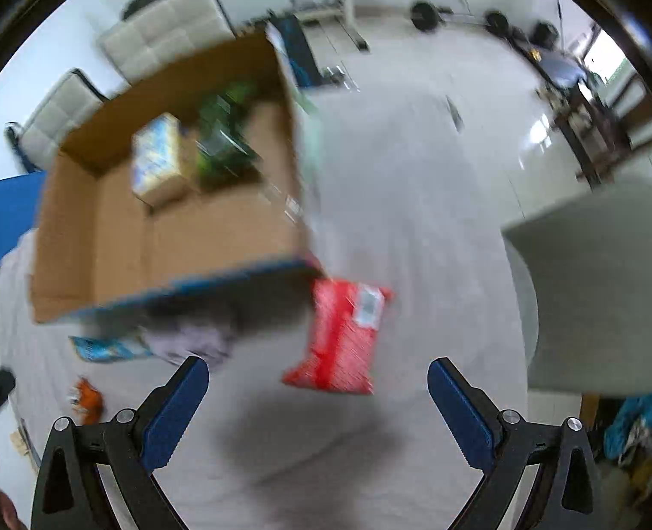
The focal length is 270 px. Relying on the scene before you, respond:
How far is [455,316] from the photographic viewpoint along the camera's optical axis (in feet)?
0.73

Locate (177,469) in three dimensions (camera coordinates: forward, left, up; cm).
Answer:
(20.6, 17.7, -24.1)

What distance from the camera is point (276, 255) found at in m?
0.24

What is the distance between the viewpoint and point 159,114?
0.831 feet

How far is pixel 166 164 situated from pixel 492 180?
1.21 metres

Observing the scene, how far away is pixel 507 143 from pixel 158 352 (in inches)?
60.02

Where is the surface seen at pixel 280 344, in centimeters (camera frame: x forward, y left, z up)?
(22.9, 4.1, -7.2)

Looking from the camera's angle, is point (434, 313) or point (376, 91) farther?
point (376, 91)

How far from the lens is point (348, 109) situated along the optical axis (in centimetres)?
27.4

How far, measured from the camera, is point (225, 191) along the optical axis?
26.0cm

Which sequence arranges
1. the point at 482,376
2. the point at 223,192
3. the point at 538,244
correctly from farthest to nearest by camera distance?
1. the point at 538,244
2. the point at 223,192
3. the point at 482,376

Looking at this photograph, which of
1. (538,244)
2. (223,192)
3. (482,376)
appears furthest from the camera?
(538,244)

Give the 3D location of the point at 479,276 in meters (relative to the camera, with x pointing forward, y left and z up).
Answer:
(0.229, -0.152, -0.009)

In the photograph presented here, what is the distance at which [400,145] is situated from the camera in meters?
0.26

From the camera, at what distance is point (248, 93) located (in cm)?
24.9

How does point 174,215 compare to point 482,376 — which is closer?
point 482,376

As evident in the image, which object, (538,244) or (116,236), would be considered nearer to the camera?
(116,236)

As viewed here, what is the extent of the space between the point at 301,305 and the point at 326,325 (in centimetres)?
3.2

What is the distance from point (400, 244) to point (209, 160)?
20.5 centimetres

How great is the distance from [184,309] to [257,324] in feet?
0.27

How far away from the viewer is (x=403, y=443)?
7.95 inches

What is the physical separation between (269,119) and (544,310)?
24.85 inches

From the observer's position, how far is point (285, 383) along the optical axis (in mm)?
222
